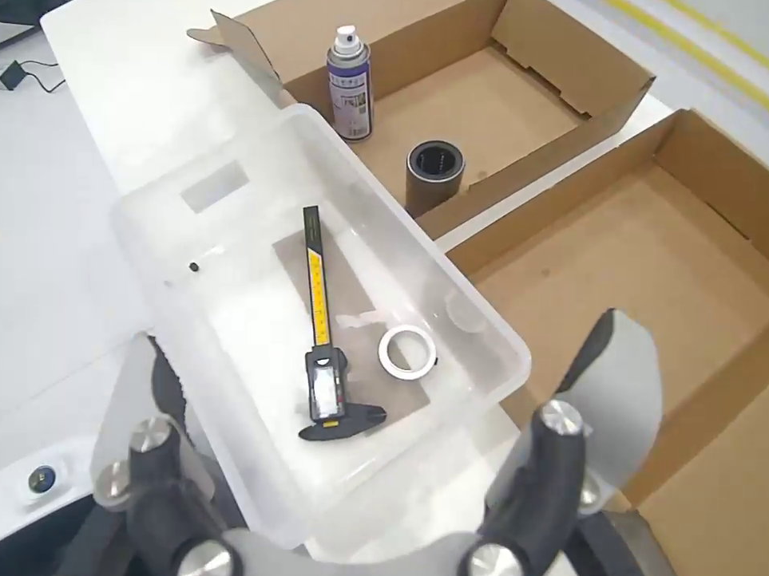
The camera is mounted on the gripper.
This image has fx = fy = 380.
Looking at the black cylinder, how wide is it? Report lengths in centimeters. Tell me briefly. -> I'd put it at 4.8 cm.
For a 8 cm opening, is the upright spray can narrow enough? Yes or no? -> Yes
What's the depth to the black cylinder? Report lengths in centimeters. Tell me briefly. -> It's roughly 36.0 cm from the lens.
Estimate the actual length of the upright spray can. Report lengths in centimeters. Tell me briefly. -> That's around 11.2 cm.
What distance is there between the black cylinder at pixel (432, 173) and the upright spray can at pixel (351, 82)? Report lengths in centimeters. Tell me briefly. -> About 12.3 cm apart.
